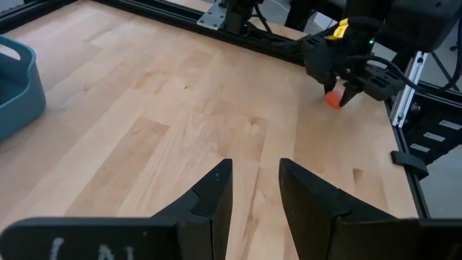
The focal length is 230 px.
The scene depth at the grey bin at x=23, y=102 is 10.7 inches.
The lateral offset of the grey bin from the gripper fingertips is 10.1 inches left.
